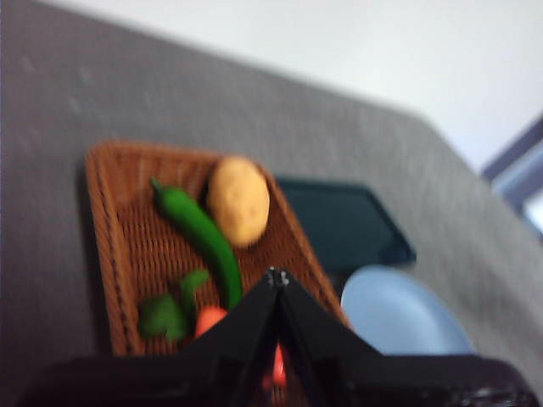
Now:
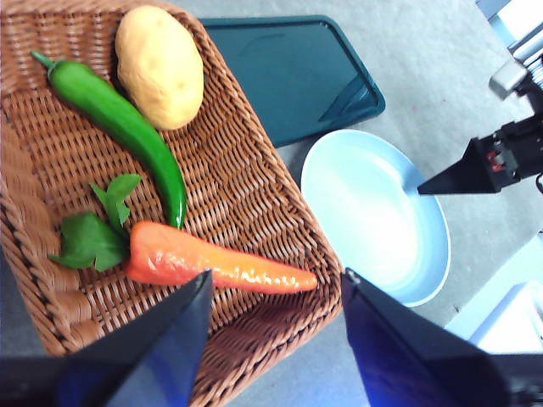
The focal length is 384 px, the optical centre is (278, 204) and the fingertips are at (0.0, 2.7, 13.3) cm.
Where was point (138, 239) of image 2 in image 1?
[203, 320]
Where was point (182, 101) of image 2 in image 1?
[251, 225]
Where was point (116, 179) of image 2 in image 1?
[190, 273]
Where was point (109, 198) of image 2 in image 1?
[186, 285]
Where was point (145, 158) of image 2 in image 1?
[214, 262]
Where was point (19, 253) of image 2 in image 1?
[119, 307]
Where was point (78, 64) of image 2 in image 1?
[180, 191]
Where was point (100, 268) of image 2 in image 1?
[169, 338]
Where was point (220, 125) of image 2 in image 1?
[277, 248]
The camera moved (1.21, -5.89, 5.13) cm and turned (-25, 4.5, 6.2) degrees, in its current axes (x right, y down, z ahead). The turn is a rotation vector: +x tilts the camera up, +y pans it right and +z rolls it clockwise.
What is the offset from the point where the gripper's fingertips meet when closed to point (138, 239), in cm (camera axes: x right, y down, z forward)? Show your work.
Match in image 1: (203, 320)
Lens distortion: small
Corrected for the turn = (203, 320) rotated by (25, -4.5, -6.2) degrees = (178, 158)
Parallax in y = 158 − 239 = -81 px
Pixels from centre = 158 − 204 = -46 px
Depth = (focal length × move down − pixels from centre × move ahead) / parallax = (384 × (-5.89) − (-46) × 5.13) / (-81) = (-2261.76 − (-235.98)) / (-81) = -2025.78 / (-81) = 25.0 cm
Right of the camera = (x − centre x) × depth / focal length = (138 − 278) × 25.0 / 384 = -9.1 cm
Down from the camera = (y − centre y) × depth / focal length = (239 − 204) × 25.0 / 384 = 2.3 cm
From the fingertips = (right, down, depth) − fingertips = (-9.1, 2.3, 25.0) − (0.0, 2.7, 13.3) = (-9.1, -0.4, 11.7) cm
Would closing now pinch that exact spot? no
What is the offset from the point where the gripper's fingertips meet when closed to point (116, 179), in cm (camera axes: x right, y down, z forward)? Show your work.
Match in image 1: (190, 273)
Lens distortion: small
Corrected for the turn = (190, 273) rotated by (25, -4.5, -6.2) degrees = (155, 114)
Parallax in y = 114 − 179 = -65 px
Pixels from centre = 114 − 204 = -90 px
Depth = (focal length × move down − pixels from centre × move ahead) / parallax = (384 × (-5.89) − (-90) × 5.13) / (-65) = (-2261.76 − (-461.7)) / (-65) = -1800.06 / (-65) = 27.7 cm
Right of the camera = (x − centre x) × depth / focal length = (116 − 278) × 27.7 / 384 = -11.7 cm
Down from the camera = (y − centre y) × depth / focal length = (179 − 204) × 27.7 / 384 = -1.8 cm
From the fingertips = (right, down, depth) − fingertips = (-11.7, -1.8, 27.7) − (0.0, 2.7, 13.3) = (-11.7, -4.5, 14.4) cm
Would closing now pinch that exact spot? no
